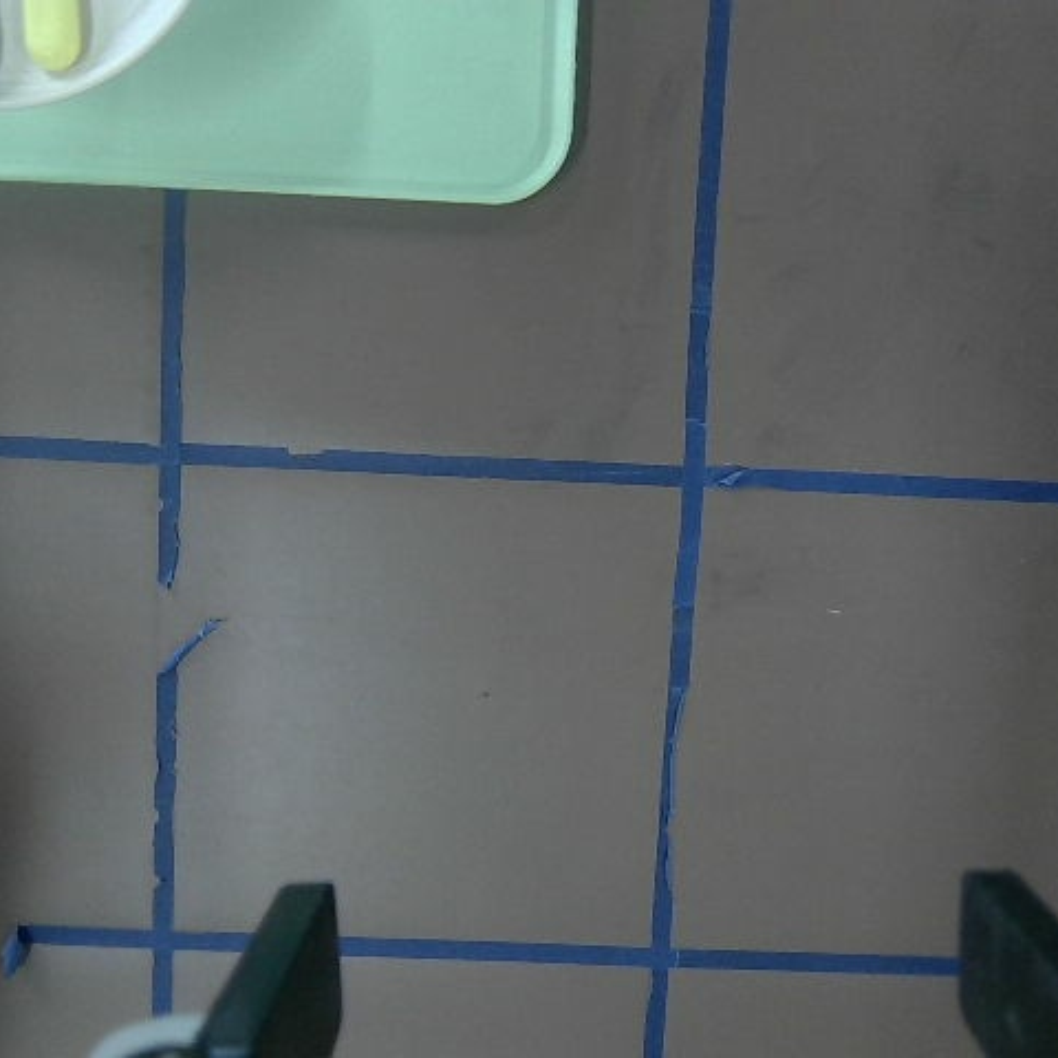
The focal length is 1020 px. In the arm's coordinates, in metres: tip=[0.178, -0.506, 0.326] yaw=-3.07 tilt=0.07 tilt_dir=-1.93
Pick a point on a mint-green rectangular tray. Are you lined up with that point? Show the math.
Mint-green rectangular tray: pixel (437, 100)
Spot straight below the gripper: (577, 629)
Offset right in the picture ≈ -0.059 m
Offset up in the picture ≈ 0.242 m
Picture right, in the arm's axes = (cos(yaw), sin(yaw)) = (cos(-3.07), sin(-3.07)) = (-0.997, -0.072)
Picture up, in the arm's axes = (-sin(yaw), cos(yaw)) = (0.072, -0.997)
Move = offset right * picture right + offset up * picture up = -0.059 * (-0.997, -0.072) + 0.242 * (0.072, -0.997) = (0.076, -0.237) m
New position = tip + move = (0.178, -0.506) + (0.076, -0.237) = (0.254, -0.743) m
Distance to move = sqrt(0.076^2 + (-0.237)^2) = 0.249 m
Lined up (within 0.02 m)? 0.249 >= 0.02, so no
